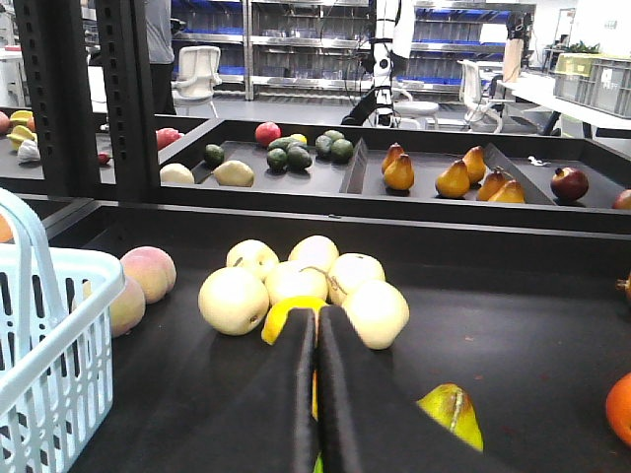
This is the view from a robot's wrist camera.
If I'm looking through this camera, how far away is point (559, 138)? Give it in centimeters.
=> About 150.9 cm from the camera.
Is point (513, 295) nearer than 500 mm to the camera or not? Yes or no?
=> no
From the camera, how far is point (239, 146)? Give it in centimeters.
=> It's 152.7 cm away.
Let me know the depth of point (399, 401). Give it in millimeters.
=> Around 78 mm.
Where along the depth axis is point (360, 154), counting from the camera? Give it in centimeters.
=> 137.1 cm, roughly.
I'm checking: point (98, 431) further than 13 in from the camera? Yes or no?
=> yes
